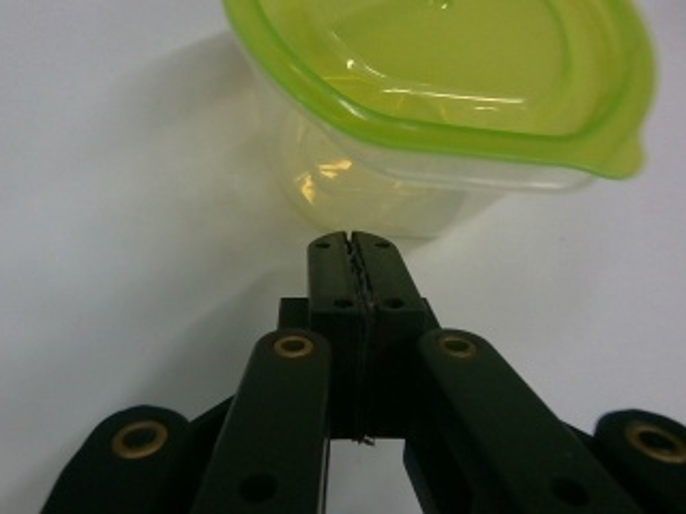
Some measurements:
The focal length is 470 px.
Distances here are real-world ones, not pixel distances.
Going straight from point 26,230 to point 374,324 covers 10.8 centimetres.
Measured in 3D, the distance from point 187,266 to point 275,116 is 6.2 centimetres.
Relative to the camera, point 241,281 sits at a depth of 13.3 centimetres.
